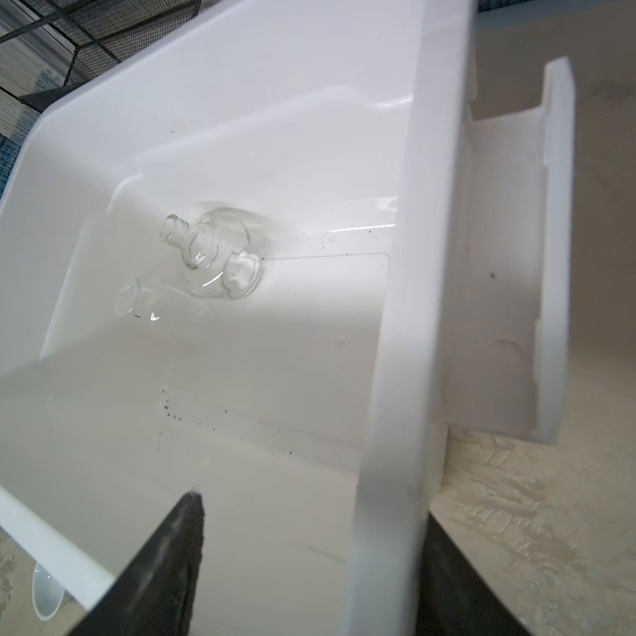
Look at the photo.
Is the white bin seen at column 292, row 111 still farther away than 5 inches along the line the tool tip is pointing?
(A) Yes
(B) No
A

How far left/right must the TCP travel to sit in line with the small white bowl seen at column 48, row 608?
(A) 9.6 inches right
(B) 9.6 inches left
B

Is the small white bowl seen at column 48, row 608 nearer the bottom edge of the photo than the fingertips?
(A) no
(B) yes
B

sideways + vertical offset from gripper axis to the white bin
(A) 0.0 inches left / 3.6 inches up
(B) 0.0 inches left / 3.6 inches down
A

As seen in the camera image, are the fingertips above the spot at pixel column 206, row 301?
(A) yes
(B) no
B

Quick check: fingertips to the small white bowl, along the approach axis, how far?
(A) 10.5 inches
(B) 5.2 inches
B

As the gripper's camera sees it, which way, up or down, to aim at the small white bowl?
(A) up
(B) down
B

